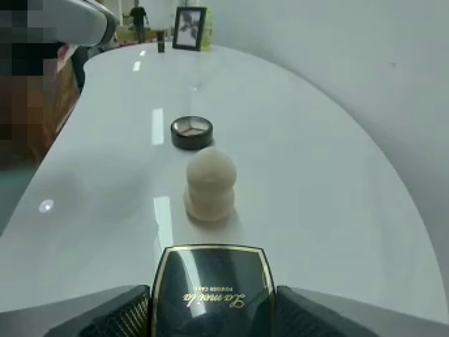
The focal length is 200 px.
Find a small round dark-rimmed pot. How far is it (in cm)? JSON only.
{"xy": [192, 131], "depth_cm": 21.8}
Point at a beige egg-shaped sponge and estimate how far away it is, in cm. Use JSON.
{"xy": [209, 183], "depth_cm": 13.1}
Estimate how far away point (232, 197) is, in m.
0.153
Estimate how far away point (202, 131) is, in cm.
21.8
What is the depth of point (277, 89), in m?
0.386
